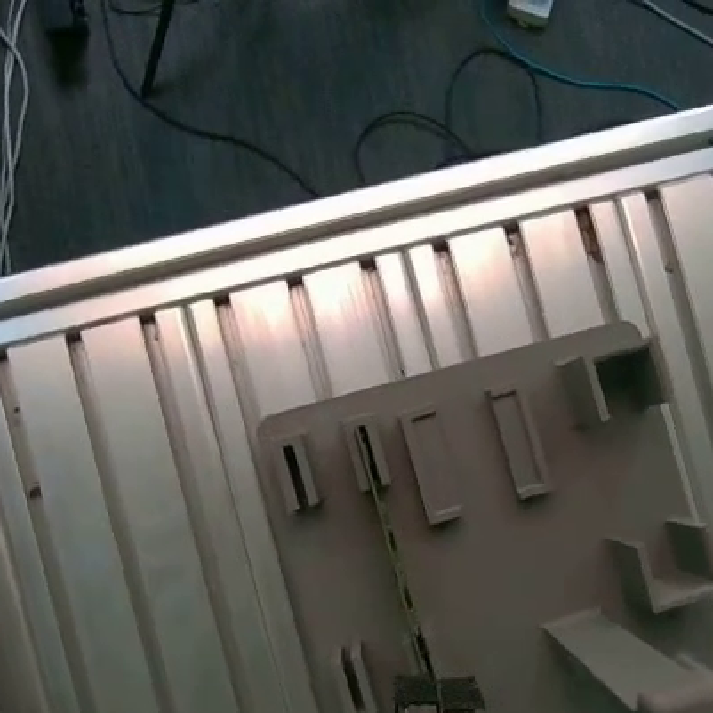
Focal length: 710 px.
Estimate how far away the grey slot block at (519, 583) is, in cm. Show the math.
True size ≈ 20.6 cm
Edge pixels: (303, 640), (706, 535)
Apparent size = sqrt((706 - 303)^2 + (640 - 535)^2) = 416 px
Distance = focal length * true size / apparent size = 710 * 20.6 / 416 = 35.2 cm
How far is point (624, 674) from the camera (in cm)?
26.8
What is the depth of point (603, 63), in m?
1.23
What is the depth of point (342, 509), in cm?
36.3
